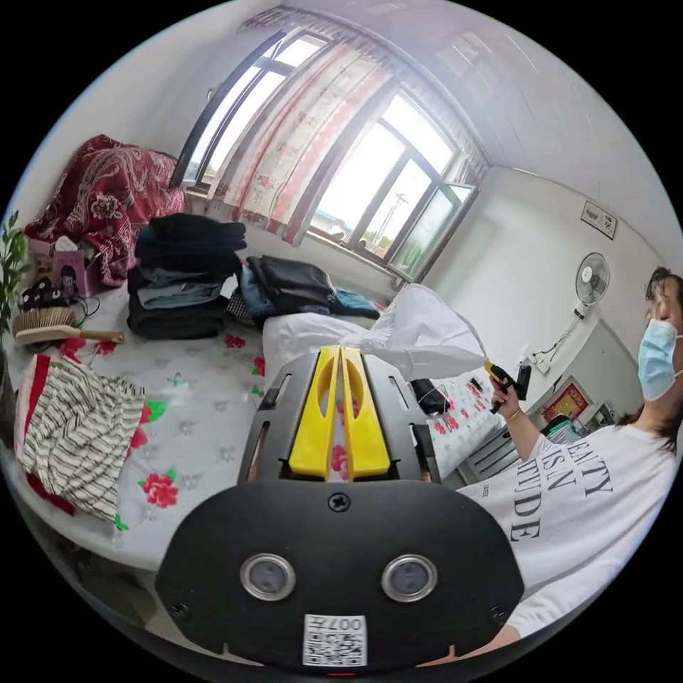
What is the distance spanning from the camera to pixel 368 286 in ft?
7.055

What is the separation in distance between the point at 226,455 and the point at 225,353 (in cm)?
35.0

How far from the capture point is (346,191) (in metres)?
1.608

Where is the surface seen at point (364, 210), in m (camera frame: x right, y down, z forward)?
(0.221, -1.422, 1.813)

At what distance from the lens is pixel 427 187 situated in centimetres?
178.7

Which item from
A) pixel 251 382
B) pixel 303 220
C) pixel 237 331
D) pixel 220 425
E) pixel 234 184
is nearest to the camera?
pixel 220 425

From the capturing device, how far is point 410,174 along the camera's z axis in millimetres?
1654

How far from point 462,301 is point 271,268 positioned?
196.4cm

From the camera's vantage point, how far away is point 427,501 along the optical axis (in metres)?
0.045

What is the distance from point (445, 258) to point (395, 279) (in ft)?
2.115

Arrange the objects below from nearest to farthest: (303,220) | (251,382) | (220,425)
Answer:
(220,425) → (251,382) → (303,220)

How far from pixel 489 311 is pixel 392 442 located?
2.144m

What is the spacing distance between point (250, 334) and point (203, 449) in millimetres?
490

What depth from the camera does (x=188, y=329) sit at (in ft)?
1.794

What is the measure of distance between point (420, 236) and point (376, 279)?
0.826 meters

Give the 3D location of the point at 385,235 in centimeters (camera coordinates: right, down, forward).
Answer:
(49.7, -130.1, 211.3)

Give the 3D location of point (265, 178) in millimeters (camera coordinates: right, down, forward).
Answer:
(-588, -1274, 1126)

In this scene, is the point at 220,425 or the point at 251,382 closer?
the point at 220,425

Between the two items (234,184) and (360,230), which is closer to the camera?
(234,184)

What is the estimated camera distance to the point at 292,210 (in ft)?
4.475

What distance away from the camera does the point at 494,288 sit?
1590mm

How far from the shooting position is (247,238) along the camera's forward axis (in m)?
1.379

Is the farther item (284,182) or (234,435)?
(284,182)
